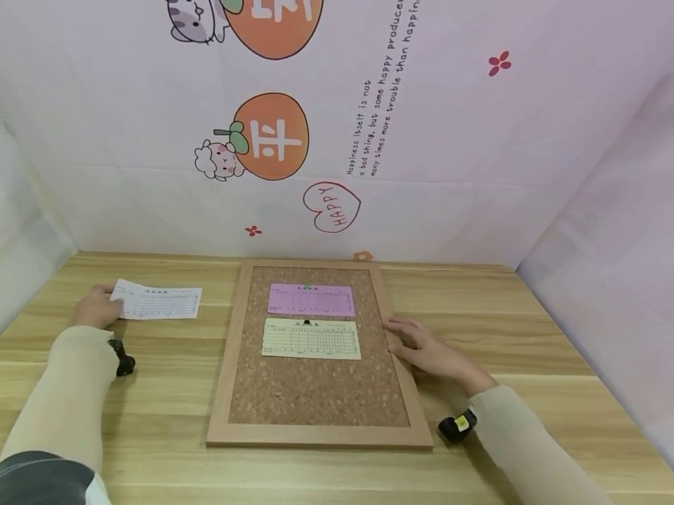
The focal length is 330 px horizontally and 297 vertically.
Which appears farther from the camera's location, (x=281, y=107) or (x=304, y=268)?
(x=304, y=268)

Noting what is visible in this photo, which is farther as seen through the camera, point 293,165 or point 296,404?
point 293,165

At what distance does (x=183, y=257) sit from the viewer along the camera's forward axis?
2.387 feet

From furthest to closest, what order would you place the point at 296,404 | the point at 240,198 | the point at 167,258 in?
1. the point at 167,258
2. the point at 240,198
3. the point at 296,404

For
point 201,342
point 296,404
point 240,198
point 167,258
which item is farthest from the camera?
point 167,258

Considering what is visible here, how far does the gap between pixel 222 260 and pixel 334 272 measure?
0.252 metres

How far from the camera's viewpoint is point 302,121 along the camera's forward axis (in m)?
0.518

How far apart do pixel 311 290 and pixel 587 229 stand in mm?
532

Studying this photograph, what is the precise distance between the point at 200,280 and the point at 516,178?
25.26 inches

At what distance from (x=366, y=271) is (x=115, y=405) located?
51.8 centimetres

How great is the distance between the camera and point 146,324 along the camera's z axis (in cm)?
56.4

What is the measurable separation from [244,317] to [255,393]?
0.156 meters

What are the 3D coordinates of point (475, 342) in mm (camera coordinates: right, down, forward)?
(246, 181, 636)

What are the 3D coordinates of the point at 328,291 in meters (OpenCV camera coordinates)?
(-0.018, 0.086, 0.672)

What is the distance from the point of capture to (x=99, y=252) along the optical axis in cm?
69.9

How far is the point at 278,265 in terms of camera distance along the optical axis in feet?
2.367

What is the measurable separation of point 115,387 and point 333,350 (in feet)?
1.117

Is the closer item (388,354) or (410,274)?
(388,354)

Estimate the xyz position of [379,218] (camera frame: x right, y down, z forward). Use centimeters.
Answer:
(8.5, -7.8, 69.1)

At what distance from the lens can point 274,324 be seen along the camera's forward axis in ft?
1.920

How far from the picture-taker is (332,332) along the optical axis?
591 mm

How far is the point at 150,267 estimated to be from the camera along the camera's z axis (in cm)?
68.1

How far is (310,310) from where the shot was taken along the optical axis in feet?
2.057
